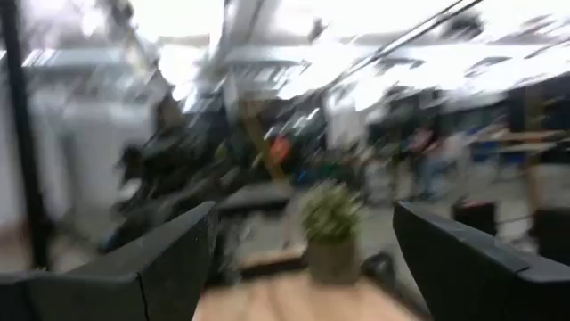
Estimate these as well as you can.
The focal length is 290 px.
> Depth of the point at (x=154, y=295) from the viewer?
0.2 feet.
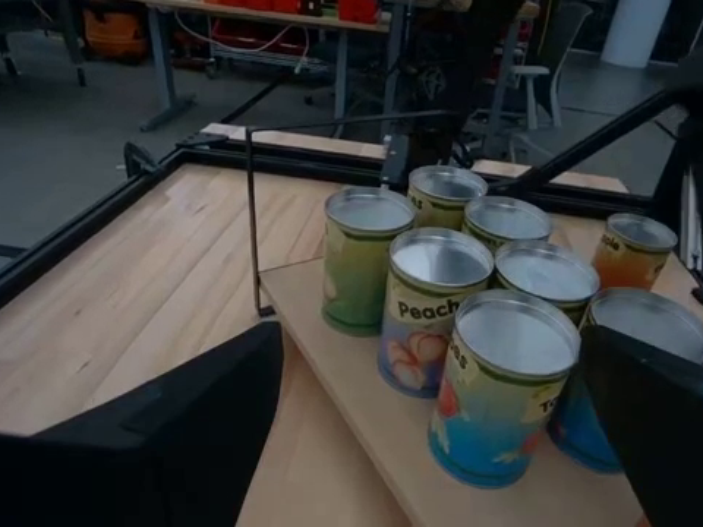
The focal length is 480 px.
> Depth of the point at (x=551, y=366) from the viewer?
0.8 feet.
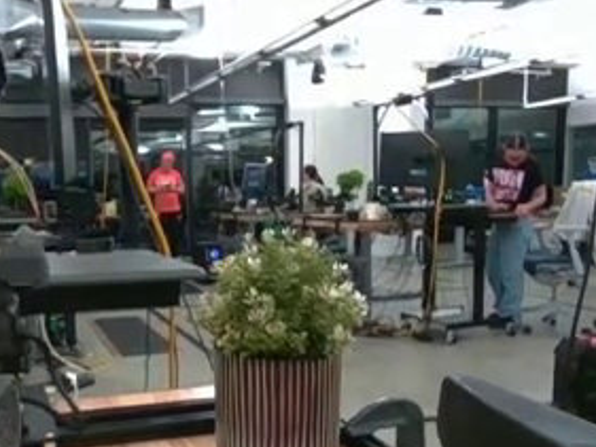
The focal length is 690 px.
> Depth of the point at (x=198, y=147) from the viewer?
16.8 feet.
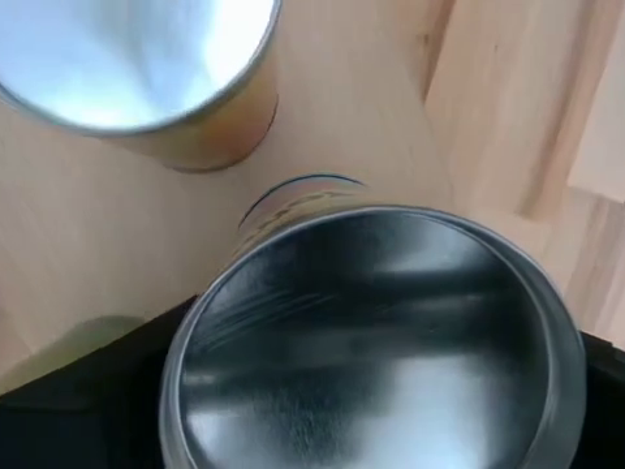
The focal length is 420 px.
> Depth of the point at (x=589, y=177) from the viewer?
0.8 feet.
